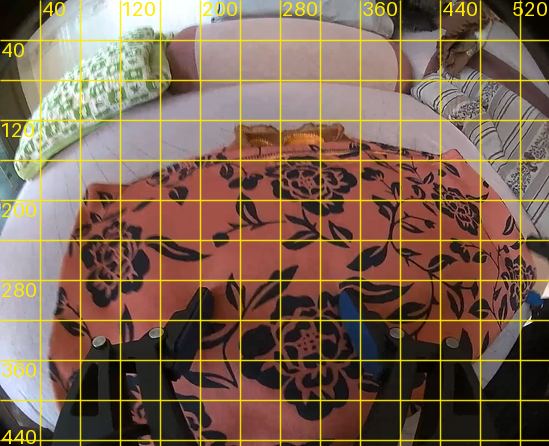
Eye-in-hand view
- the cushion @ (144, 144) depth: 259 mm
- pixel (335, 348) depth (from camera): 94 mm
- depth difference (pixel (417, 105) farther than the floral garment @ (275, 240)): 259 mm
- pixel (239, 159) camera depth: 190 mm
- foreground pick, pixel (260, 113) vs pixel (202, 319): pixel (202, 319)
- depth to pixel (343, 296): 103 mm
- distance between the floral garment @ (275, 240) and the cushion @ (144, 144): 274 mm
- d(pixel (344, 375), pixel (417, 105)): 631 mm
